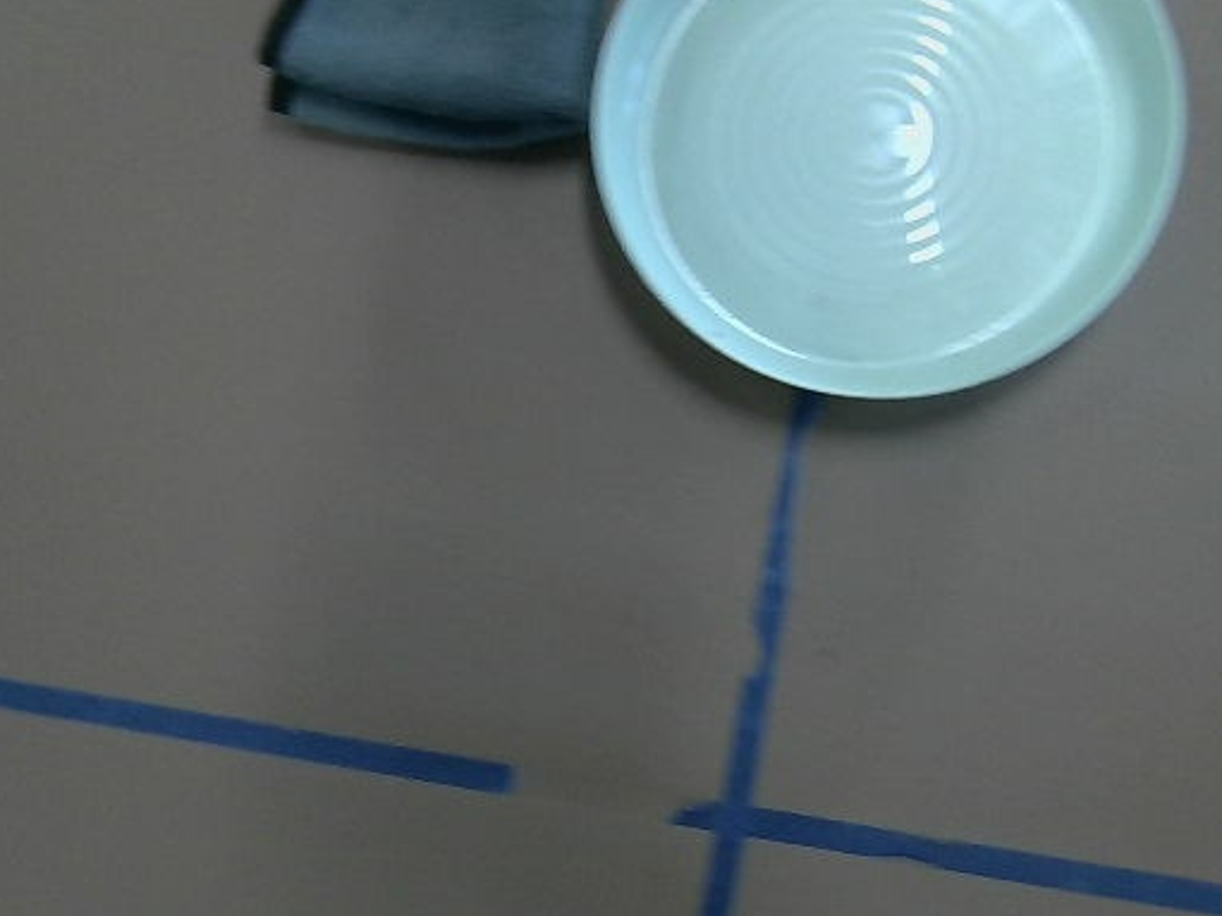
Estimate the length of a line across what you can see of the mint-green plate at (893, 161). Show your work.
True size ≈ 18.5 cm
Edge pixels: (596, 171), (1180, 171)
Size in pixels = 1180 − 596 = 584 px
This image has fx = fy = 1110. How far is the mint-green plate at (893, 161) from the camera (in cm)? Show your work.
Depth = focal length × true size ÷ size in pixels = 1110 × 18.5 ÷ 584 = 35.2 cm
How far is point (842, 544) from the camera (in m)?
0.361
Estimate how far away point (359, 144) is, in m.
0.379
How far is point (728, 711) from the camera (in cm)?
35.7
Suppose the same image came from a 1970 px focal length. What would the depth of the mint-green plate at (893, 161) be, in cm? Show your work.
Depth = focal length × true size ÷ size in pixels = 1970 × 18.5 ÷ 584 = 62.4 cm
